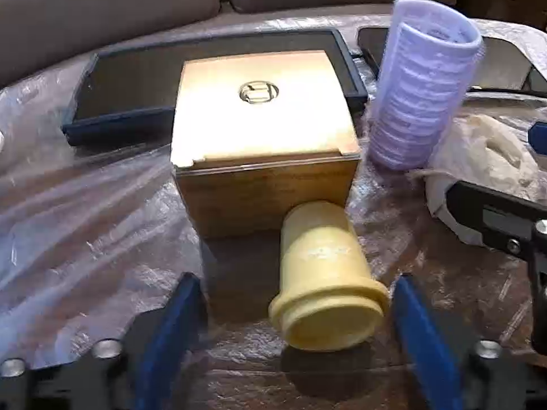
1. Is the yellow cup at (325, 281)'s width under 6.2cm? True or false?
True
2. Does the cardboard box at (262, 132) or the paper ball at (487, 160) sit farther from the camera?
The paper ball is farther.
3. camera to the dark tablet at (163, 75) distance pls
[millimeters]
I'd estimate 168mm.
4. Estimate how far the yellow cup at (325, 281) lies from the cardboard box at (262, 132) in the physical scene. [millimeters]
Roughly 47mm in a straight line.
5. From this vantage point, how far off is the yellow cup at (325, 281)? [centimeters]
It's roughly 9.1cm from the lens.
